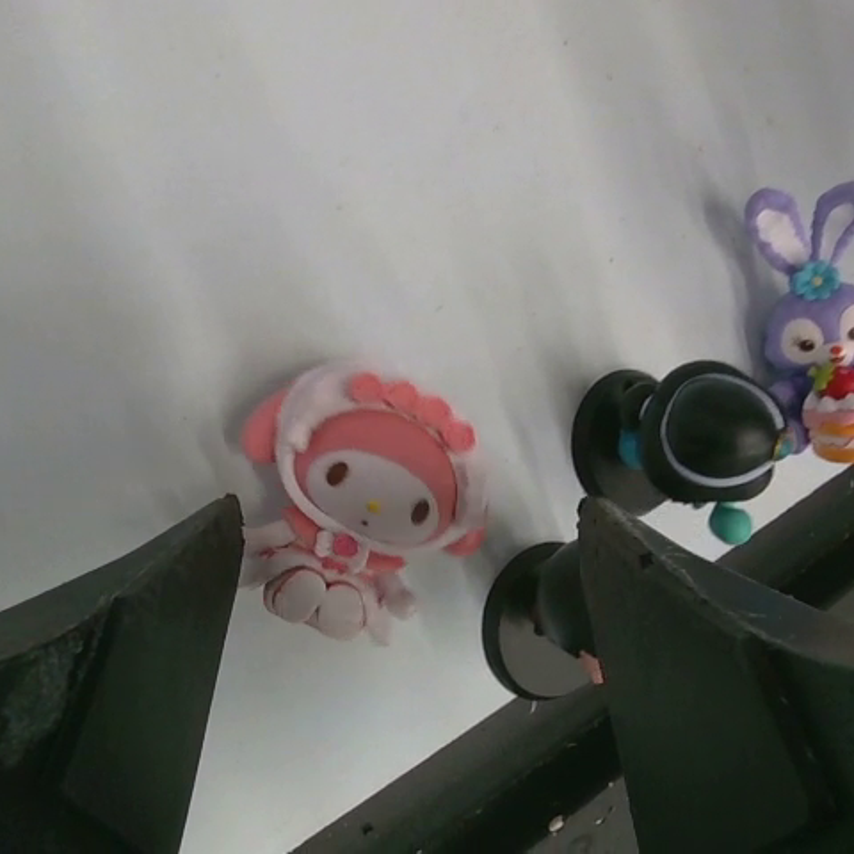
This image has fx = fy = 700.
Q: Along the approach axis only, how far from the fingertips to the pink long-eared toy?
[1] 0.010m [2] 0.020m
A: 1
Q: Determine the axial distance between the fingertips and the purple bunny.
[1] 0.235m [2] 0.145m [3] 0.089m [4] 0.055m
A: 3
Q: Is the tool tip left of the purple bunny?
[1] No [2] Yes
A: 2
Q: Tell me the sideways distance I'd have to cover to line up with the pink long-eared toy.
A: 0.006m to the left
